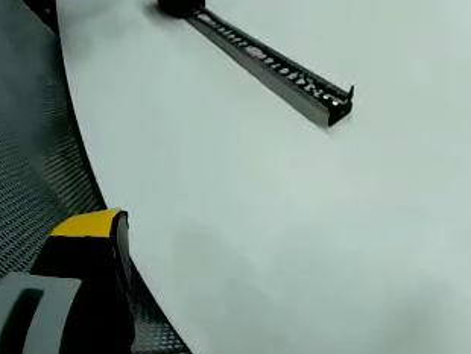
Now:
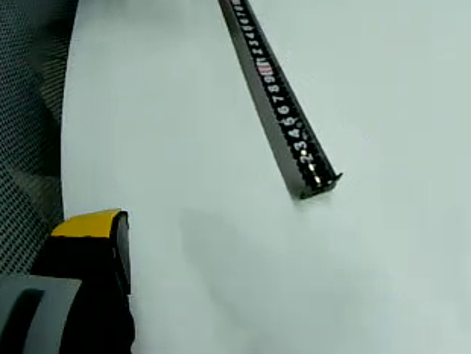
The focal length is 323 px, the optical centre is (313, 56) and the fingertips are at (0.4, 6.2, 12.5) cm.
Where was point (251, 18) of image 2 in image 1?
[226, 25]
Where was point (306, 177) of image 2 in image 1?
[326, 105]
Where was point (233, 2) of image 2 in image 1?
[205, 21]
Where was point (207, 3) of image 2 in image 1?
[183, 31]
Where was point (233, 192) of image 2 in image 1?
[266, 142]
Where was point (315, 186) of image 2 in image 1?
[335, 109]
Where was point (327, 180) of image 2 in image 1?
[344, 101]
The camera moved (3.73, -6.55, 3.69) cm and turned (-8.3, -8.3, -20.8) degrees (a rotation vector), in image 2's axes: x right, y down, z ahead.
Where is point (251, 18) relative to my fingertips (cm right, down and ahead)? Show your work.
Match in image 1: (226, 25)
Lens distortion: small
With the camera's turn undone = (226, 25) rotated by (8.3, 8.3, 20.8) degrees = (297, -42)
Disparity in y = -42 − 18 = -60 px
Pixels from centre = -42 − 56 = -98 px
Depth = (focal length × move down − pixels from centre × move ahead) ÷ disparity = (323 × (-6.55) − (-98) × 3.69) ÷ (-60) = (-2115.65 − (-361.62)) ÷ (-60) = -1754.03 ÷ (-60) = 29.2 cm
Right of the camera = (x − centre x) × depth ÷ focal length = (251 − 313) × 29.2 ÷ 323 = -5.6 cm
Down from the camera = (y − centre y) × depth ÷ focal length = (18 − 56) × 29.2 ÷ 323 = -3.4 cm
From the fingertips = (right, down, depth) − fingertips = (-5.6, -3.4, 29.2) − (0.4, 6.2, 12.5) = (-6.0, -9.6, 16.7) cm
Between the fingers? no
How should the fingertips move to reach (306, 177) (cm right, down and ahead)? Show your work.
Match in image 1: (326, 105)
Lens distortion: small
With the camera's turn undone = (326, 105) rotated by (8.3, 8.3, 20.8) degrees = (362, 69)
Disparity in y = 69 − 177 = -108 px
Pixels from centre = 69 − 56 = 13 px
Depth = (focal length × move down − pixels from centre × move ahead) ÷ disparity = (323 × (-6.55) − 13 × 3.69) ÷ (-108) = (-2115.65 − 47.97) ÷ (-108) = -2163.62 ÷ (-108) = 20.0 cm
Right of the camera ≈ -0.5 cm
Down from the camera ≈ 7.9 cm
From the fingertips = (right, down, depth) − fingertips = (-0.5, 7.9, 20.0) − (0.4, 6.2, 12.5) = (-0.9, 1.7, 7.5) cm
Between the fingers? no
